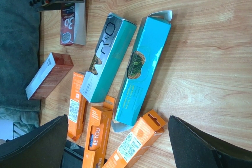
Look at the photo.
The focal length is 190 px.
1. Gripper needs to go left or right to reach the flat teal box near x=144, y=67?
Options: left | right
right
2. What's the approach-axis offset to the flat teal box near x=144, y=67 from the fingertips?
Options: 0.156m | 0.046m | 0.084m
0.156m
